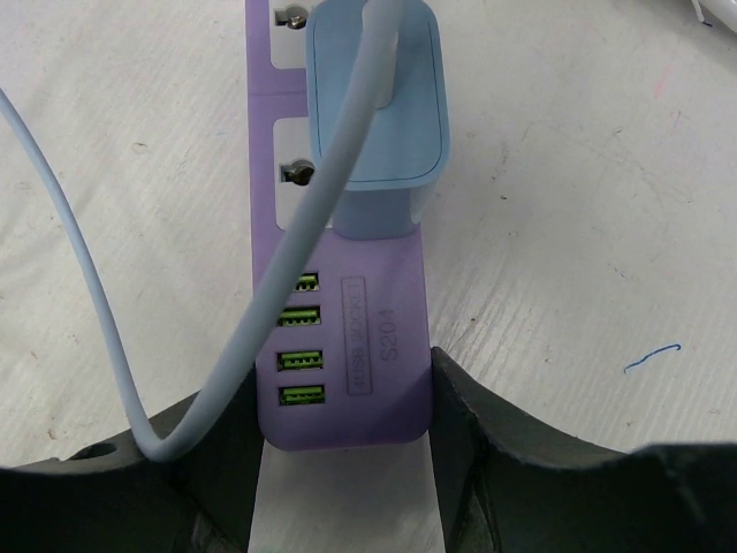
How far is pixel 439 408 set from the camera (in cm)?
12.0

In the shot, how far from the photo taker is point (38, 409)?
145 mm

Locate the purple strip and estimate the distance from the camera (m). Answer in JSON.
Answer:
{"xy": [357, 300], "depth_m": 0.124}

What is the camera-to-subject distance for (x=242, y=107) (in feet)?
0.53

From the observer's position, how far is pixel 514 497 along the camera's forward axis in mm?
61

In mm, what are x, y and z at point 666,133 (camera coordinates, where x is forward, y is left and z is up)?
(171, -112, 57)

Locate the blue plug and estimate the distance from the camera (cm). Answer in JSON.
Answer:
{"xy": [386, 115], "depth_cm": 8.7}

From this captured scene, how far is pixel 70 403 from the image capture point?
146 mm

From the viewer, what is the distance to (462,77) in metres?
0.17

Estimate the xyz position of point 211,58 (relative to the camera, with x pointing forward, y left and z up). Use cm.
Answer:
(16.3, 6.0, 8.1)

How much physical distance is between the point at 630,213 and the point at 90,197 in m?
0.19

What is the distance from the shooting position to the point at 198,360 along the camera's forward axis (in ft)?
0.49

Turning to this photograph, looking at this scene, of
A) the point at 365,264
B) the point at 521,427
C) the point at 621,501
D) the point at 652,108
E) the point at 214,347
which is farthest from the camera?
the point at 652,108

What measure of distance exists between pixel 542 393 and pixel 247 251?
114mm

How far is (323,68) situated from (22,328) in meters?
0.14

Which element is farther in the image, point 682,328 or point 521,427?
point 682,328

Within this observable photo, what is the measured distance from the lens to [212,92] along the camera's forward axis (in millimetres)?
161

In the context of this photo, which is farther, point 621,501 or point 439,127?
point 439,127

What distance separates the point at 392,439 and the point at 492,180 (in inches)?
3.86
